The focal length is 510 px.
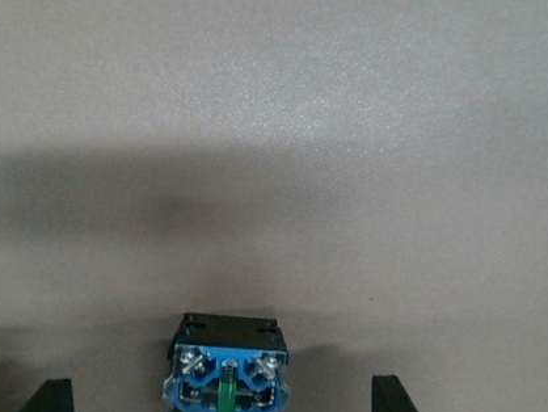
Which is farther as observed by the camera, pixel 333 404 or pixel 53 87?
pixel 333 404

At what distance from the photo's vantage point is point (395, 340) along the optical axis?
0.176 m

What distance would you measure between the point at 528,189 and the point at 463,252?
31 mm

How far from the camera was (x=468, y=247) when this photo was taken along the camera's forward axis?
175mm

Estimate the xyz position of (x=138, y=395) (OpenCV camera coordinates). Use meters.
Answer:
(-0.046, 0.064, 0.171)

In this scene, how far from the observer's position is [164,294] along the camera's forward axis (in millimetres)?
168

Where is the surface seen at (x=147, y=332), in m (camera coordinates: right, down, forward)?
(-0.042, 0.042, 0.169)

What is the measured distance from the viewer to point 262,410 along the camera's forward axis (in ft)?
0.477

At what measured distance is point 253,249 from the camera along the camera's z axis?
168 mm

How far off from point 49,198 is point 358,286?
0.106 m

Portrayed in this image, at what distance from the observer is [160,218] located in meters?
0.165

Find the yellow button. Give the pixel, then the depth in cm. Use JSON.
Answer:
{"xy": [227, 390], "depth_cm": 14.4}

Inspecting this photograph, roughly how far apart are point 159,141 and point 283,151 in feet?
0.132

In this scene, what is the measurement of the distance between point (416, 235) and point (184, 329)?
0.082 m

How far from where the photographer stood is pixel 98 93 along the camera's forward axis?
158mm

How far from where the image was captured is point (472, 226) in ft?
0.571
